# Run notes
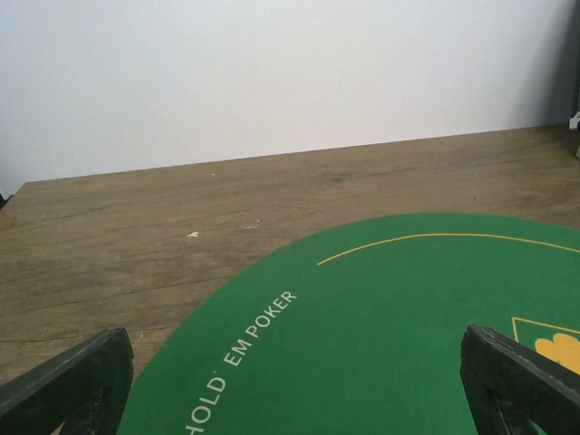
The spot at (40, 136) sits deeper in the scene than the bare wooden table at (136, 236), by 86 millimetres.
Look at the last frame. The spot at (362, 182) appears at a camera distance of 417 millimetres.
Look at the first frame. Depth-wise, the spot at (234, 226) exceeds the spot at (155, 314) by 91 millimetres.
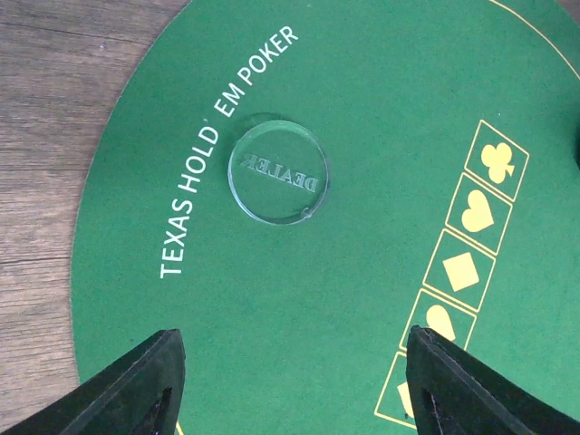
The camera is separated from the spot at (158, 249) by 188 millimetres.
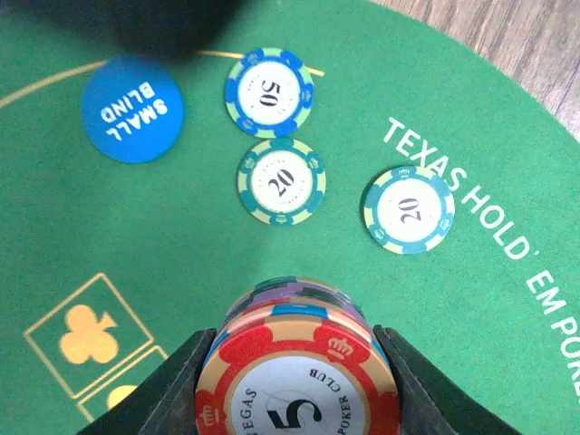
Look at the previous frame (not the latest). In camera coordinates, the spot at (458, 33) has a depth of 262 millimetres.
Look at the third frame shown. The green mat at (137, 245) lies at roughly 173 millimetres from the camera.
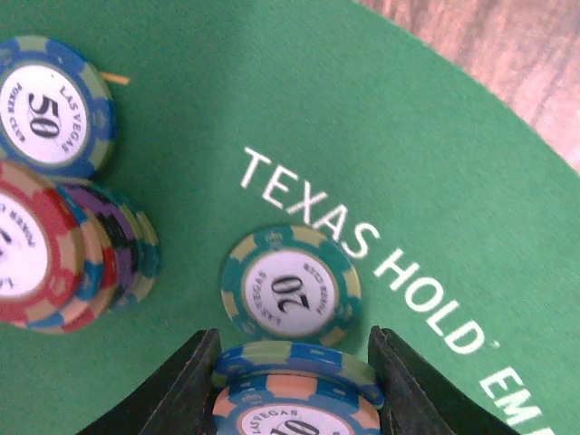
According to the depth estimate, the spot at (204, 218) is 102 millimetres from the camera.
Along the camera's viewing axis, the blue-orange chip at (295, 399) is 75 millimetres out.
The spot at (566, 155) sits 88 millimetres from the camera.
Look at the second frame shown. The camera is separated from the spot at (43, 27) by 176 millimetres.
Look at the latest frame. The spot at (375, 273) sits 100 millimetres from the camera.
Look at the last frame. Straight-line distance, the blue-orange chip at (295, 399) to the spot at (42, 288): 63 millimetres.
